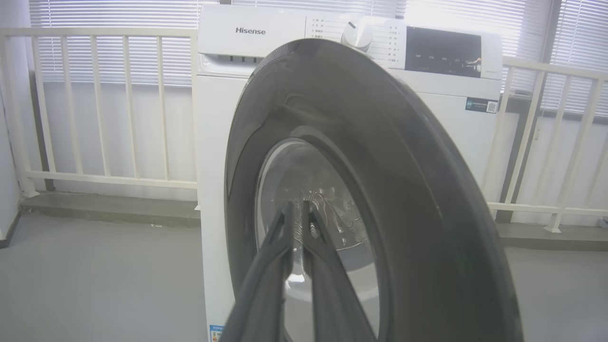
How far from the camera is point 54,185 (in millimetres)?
1273

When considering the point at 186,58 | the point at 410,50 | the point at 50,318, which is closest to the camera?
the point at 410,50

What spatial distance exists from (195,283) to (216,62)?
75.1 cm

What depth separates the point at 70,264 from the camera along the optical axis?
0.831 meters

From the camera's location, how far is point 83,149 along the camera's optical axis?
1154mm

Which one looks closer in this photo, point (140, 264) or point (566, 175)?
point (140, 264)

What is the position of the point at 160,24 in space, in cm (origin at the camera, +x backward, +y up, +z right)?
(-102.6, 63.3, -64.5)

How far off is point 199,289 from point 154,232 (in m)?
0.475

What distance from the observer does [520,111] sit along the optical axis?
1108 millimetres

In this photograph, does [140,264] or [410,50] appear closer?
[410,50]

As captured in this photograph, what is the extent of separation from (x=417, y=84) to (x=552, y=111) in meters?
1.189

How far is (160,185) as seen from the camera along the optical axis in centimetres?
120.3

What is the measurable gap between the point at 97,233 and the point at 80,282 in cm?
33.7

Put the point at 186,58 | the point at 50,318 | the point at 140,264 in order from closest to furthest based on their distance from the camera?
the point at 50,318 → the point at 140,264 → the point at 186,58

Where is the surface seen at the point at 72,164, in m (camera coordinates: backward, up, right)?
(-1.175, 0.002, -1.209)

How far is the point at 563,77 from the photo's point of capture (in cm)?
102.3

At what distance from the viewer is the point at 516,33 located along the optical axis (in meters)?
1.053

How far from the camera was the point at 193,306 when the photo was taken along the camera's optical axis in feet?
2.350

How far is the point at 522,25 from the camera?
3.422ft

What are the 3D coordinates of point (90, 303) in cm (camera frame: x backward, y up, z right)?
(-68.7, -43.0, -66.1)

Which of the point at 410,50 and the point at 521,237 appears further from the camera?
the point at 521,237

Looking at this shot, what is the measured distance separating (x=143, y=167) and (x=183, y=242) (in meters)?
0.473

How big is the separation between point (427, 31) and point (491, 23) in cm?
98.6
